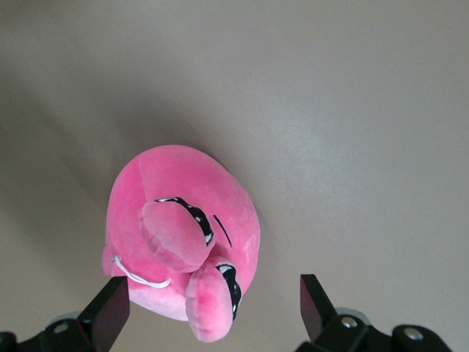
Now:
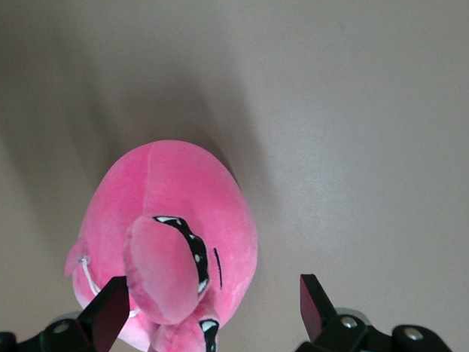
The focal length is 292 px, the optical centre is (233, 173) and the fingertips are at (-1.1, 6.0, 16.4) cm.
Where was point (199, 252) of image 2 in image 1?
[198, 215]
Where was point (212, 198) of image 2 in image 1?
[199, 177]
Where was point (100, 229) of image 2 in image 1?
[120, 231]
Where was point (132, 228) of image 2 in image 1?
[142, 212]
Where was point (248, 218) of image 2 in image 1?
[236, 185]
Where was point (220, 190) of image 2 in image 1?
[204, 169]
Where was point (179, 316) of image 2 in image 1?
[197, 260]
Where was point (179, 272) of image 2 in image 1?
[185, 228]
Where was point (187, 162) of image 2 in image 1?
[171, 158]
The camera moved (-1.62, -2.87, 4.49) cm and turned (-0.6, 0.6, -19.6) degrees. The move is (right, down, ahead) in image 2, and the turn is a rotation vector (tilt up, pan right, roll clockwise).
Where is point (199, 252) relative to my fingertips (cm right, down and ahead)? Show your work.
In image 1: (198, 215)
Lens distortion: small
With the camera's turn undone = (198, 215) rotated by (0.6, -0.6, 19.6) degrees = (183, 197)
Parallax in y = 197 - 252 = -55 px
Pixels from centre = 197 - 173 = 24 px
Depth = (focal length * move down - pixels from centre * move ahead) / parallax = (292 * (-2.87) - 24 * 4.49) / (-55) = (-838.04 - 107.76) / (-55) = -945.8 / (-55) = 17.2 cm
Right of the camera = (x - centre x) * depth / focal length = (199 - 233) * 17.2 / 292 = -2.0 cm
Down from the camera = (y - centre y) * depth / focal length = (252 - 173) * 17.2 / 292 = 4.7 cm
Offset = (right, down, depth) - fingertips = (-2.0, 4.7, 17.2) - (-1.1, 6.0, 16.4) = (-0.9, -1.3, 0.8) cm
If I closed now, would that point be between the fingertips? maybe
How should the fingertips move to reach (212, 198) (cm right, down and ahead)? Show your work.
In image 1: (199, 177)
Lens distortion: small
With the camera's turn undone = (199, 177) rotated by (0.6, -0.6, 19.6) degrees = (197, 162)
Parallax in y = 162 - 198 = -36 px
Pixels from centre = 162 - 173 = -11 px
Depth = (focal length * move down - pixels from centre * move ahead) / parallax = (292 * (-2.87) - (-11) * 4.49) / (-36) = (-838.04 - (-49.39)) / (-36) = -788.65 / (-36) = 21.9 cm
Right of the camera = (x - centre x) * depth / focal length = (212 - 233) * 21.9 / 292 = -1.6 cm
Down from the camera = (y - centre y) * depth / focal length = (198 - 173) * 21.9 / 292 = 1.9 cm
Offset = (right, down, depth) - fingertips = (-1.6, 1.9, 21.9) - (-1.1, 6.0, 16.4) = (-0.5, -4.1, 5.5) cm
If I closed now, would that point be between the fingertips? no
